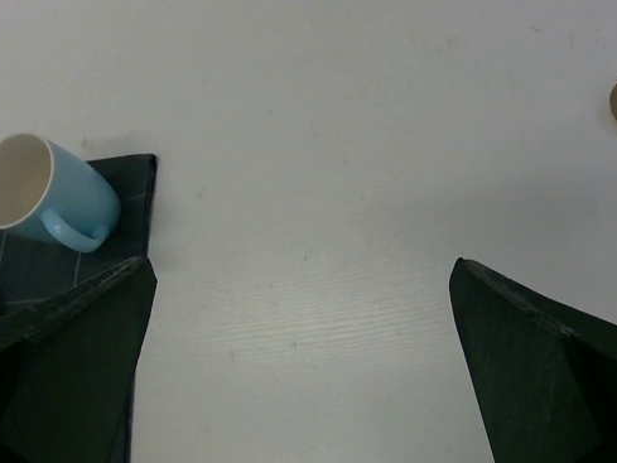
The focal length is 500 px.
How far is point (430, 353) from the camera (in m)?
0.348
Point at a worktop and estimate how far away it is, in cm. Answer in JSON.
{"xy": [379, 87], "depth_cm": 42.7}
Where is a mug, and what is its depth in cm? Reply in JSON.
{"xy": [70, 207], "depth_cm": 39.1}
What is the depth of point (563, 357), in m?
0.082
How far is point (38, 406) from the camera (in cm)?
8.7
